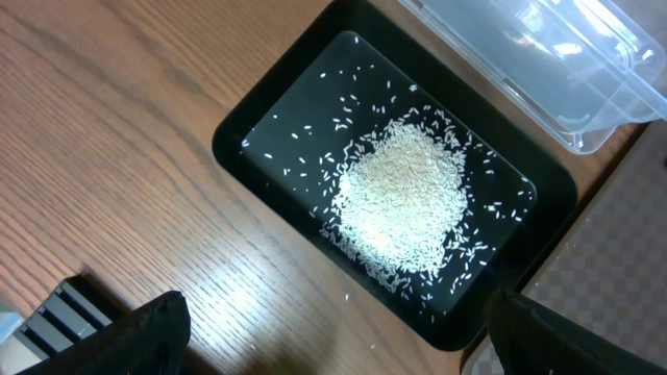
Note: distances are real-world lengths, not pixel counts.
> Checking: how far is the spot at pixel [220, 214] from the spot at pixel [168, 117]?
10.2 cm
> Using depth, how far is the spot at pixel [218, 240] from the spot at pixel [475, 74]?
28.9 cm
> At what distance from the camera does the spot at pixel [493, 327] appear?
9.4 cm
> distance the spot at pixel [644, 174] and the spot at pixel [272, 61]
37.4 cm
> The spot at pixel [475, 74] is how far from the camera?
32.7 cm
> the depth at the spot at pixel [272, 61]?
31.6 cm
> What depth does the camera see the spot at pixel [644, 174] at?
32.5 cm
